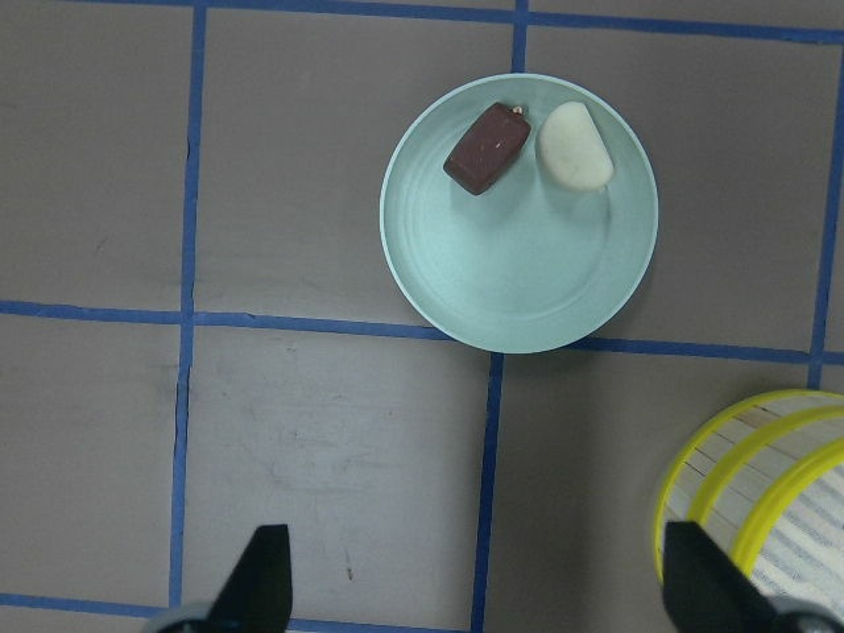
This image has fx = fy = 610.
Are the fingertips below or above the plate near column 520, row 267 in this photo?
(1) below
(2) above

(1) below

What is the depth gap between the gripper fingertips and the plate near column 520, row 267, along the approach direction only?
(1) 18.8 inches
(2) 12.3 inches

(2) 12.3 inches

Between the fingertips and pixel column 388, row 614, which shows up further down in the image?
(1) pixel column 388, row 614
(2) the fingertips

(1) pixel column 388, row 614

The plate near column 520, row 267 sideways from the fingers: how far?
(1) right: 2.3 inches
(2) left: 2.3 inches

(1) right: 2.3 inches

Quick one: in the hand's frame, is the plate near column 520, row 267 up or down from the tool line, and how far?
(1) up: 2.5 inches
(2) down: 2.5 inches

(1) up: 2.5 inches

